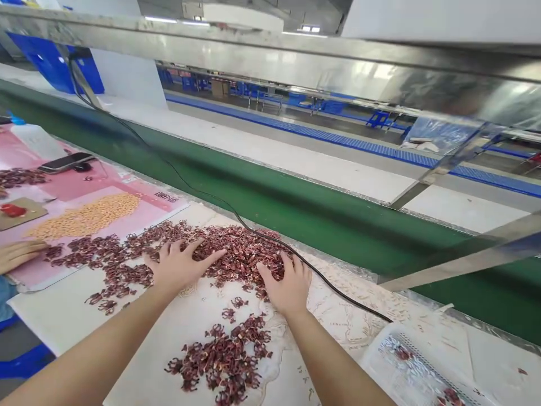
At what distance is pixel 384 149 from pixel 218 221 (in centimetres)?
443.2

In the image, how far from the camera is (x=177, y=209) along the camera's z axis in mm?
577

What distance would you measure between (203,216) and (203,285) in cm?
26.1

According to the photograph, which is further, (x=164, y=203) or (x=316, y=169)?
(x=316, y=169)

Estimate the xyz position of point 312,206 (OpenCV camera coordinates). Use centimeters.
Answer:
(16.1, 2.0, 68.3)

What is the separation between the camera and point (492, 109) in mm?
430

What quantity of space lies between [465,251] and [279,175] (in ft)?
2.221

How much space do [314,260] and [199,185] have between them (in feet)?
1.754

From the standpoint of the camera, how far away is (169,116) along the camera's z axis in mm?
1360

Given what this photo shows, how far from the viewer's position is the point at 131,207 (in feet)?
1.850

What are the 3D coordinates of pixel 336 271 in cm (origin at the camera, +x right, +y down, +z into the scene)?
(17.2, 23.7, 45.9)

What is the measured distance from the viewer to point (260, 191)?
2.354 feet

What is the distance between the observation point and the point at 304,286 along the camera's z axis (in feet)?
1.250

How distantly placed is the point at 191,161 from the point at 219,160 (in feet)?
0.410

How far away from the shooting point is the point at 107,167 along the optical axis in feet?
2.356

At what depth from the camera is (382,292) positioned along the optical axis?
0.424 metres

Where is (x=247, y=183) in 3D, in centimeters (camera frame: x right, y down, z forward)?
(-9.5, -10.7, 74.4)

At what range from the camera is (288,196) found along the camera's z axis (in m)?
0.710

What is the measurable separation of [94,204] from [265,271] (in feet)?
1.931
